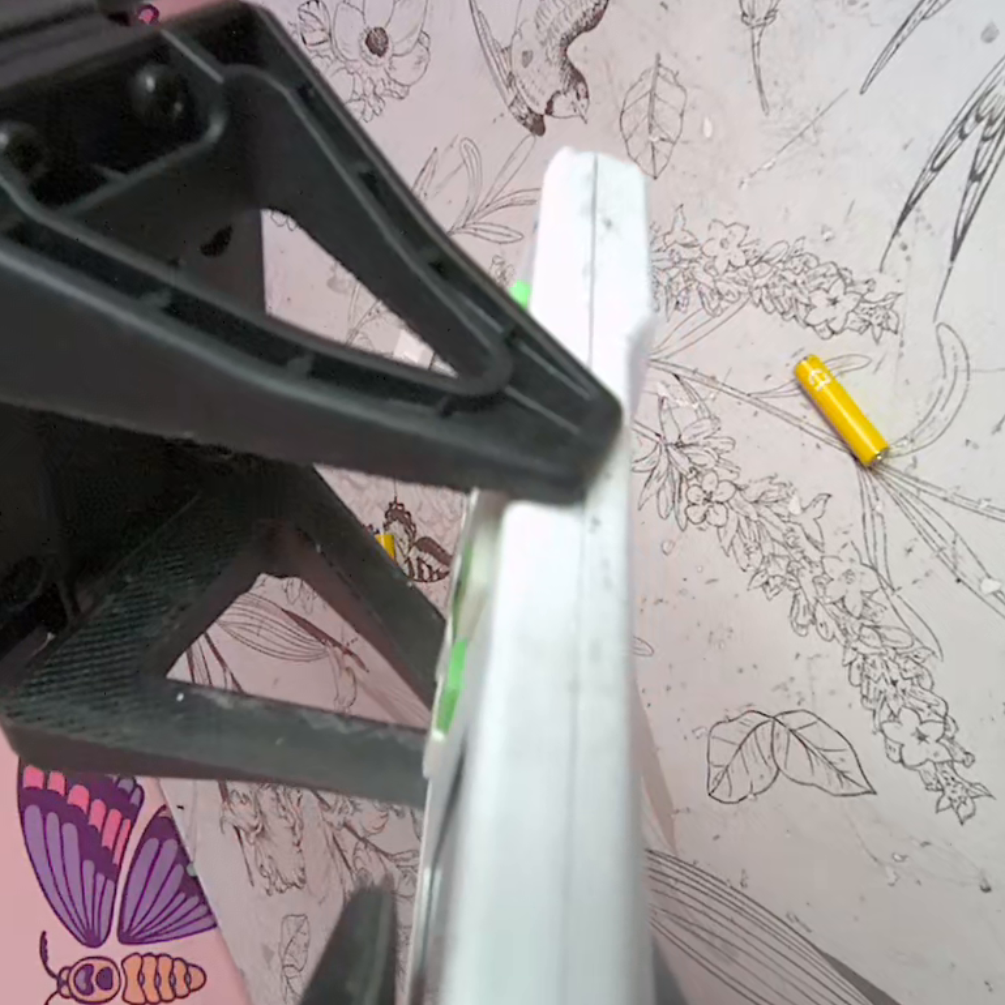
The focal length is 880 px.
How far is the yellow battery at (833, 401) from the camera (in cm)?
30.3
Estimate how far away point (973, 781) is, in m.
0.289
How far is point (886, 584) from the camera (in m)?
0.310
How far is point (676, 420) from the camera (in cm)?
37.0
